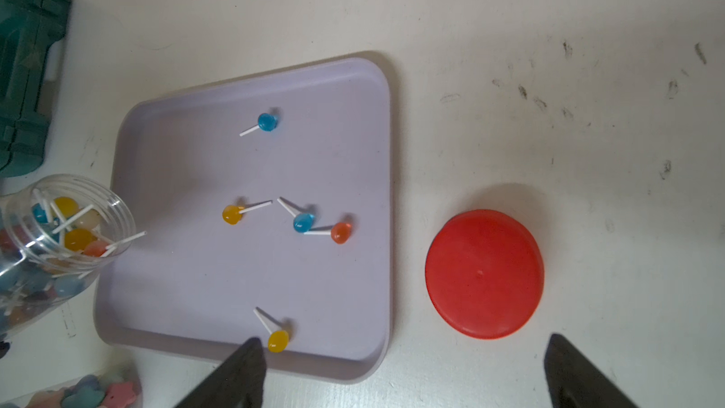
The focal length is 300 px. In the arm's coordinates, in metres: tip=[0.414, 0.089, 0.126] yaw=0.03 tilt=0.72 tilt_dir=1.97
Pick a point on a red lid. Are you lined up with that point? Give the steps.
Red lid: pixel (484, 261)
Spot straight below the gripper: (443, 308)
Error right in the picture: about 0.024 m
Error up in the picture: about 0.025 m
Picture right, in the arm's axes = (cos(yaw), sin(yaw)) = (cos(0.03), sin(0.03)) = (1.000, 0.030)
Picture up, in the arm's axes = (-sin(yaw), cos(yaw)) = (-0.030, 1.000)
Move = error right * picture right + error up * picture up = 0.024 * (1.000, 0.030) + 0.025 * (-0.030, 1.000) = (0.023, 0.026) m
Goal = tip + move = (0.414, 0.089) + (0.023, 0.026) = (0.437, 0.115) m
Distance to move = sqrt(0.023^2 + 0.026^2) = 0.035 m
Lined up (within 0.02 m)? 0.035 >= 0.02, so no
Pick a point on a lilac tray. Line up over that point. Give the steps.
Lilac tray: pixel (184, 287)
Spot straight below the gripper: (443, 308)
Error right in the picture: about -0.242 m
Error up in the picture: about -0.002 m
Picture right, in the arm's axes = (cos(yaw), sin(yaw)) = (cos(0.03), sin(0.03)) = (1.000, 0.030)
Picture up, in the arm's axes = (-sin(yaw), cos(yaw)) = (-0.030, 1.000)
Move = error right * picture right + error up * picture up = -0.242 * (1.000, 0.030) + (-0.002) * (-0.030, 1.000) = (-0.242, -0.009) m
Goal = tip + move = (0.414, 0.089) + (-0.242, -0.009) = (0.172, 0.080) m
Distance to move = sqrt((-0.242)^2 + (-0.009)^2) = 0.242 m
Already lined up (within 0.02 m)? 0.242 >= 0.02, so no
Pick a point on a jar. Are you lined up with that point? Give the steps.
Jar: pixel (36, 246)
Spot straight below the gripper: (443, 308)
Error right in the picture: about -0.259 m
Error up in the picture: about 0.032 m
Picture right, in the arm's axes = (cos(yaw), sin(yaw)) = (cos(0.03), sin(0.03)) = (1.000, 0.030)
Picture up, in the arm's axes = (-sin(yaw), cos(yaw)) = (-0.030, 1.000)
Move = error right * picture right + error up * picture up = -0.259 * (1.000, 0.030) + 0.032 * (-0.030, 1.000) = (-0.260, 0.024) m
Goal = tip + move = (0.414, 0.089) + (-0.260, 0.024) = (0.154, 0.113) m
Distance to move = sqrt((-0.260)^2 + 0.024^2) = 0.261 m
Lined up (within 0.02 m)? 0.261 >= 0.02, so no
